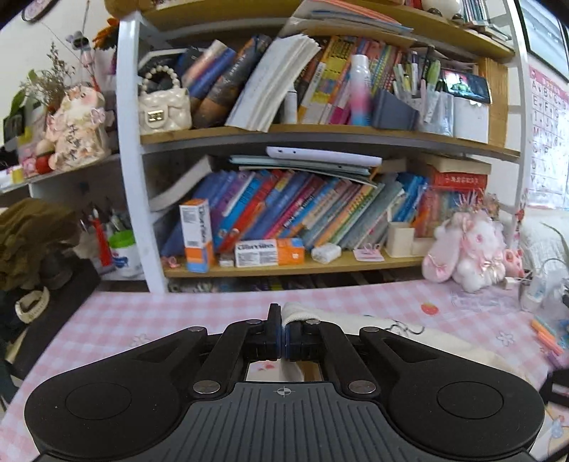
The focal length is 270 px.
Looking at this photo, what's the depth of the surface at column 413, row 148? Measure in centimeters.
It's roughly 60.7 cm from the lens.
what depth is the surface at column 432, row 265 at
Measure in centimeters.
The surface at column 432, row 265 sits about 52.8 cm away.
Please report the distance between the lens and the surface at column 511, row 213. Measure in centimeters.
Its depth is about 52.5 cm.
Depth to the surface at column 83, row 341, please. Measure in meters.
0.362 m or so.
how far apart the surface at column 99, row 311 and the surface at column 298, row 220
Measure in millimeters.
Best guess: 483 mm.
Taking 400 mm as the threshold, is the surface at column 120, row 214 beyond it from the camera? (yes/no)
yes
